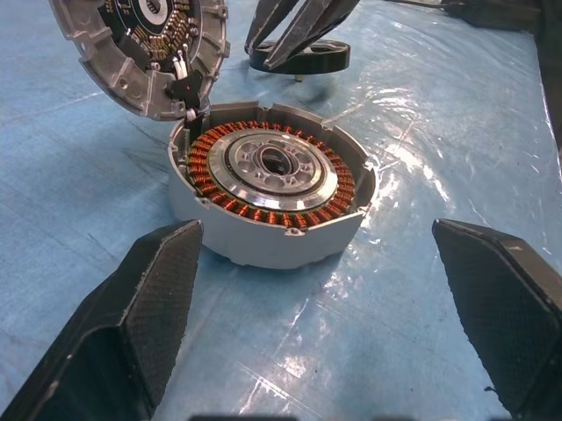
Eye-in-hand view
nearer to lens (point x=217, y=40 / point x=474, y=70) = point x=217, y=40
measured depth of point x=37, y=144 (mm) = 174
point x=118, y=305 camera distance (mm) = 62
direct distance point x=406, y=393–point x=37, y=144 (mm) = 206
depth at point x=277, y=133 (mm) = 172
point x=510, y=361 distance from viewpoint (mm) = 70
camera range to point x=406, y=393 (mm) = 132
